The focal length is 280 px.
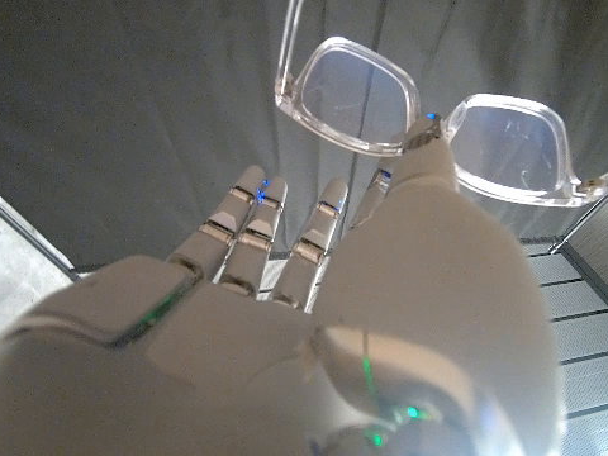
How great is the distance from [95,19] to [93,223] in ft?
1.40

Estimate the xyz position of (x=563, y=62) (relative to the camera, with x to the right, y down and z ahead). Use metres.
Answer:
(0.480, -0.282, 0.534)

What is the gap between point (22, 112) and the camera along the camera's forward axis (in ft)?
1.53

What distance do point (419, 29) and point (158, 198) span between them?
586 millimetres

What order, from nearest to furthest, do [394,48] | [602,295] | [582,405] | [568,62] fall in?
1. [394,48]
2. [568,62]
3. [582,405]
4. [602,295]

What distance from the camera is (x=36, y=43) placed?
1.326ft

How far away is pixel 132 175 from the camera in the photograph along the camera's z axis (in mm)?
581

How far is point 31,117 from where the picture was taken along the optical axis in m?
0.47

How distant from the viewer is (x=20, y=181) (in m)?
0.56

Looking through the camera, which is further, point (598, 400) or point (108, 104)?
point (598, 400)

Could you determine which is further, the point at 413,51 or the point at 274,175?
the point at 274,175

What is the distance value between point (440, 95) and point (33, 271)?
1089 mm

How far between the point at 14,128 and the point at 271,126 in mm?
438

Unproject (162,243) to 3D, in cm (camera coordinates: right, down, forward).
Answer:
(-37.4, 4.0, 74.4)

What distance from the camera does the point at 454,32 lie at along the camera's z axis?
1.542 feet

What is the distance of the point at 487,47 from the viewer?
1.626ft

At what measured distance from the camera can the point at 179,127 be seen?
1.706 feet
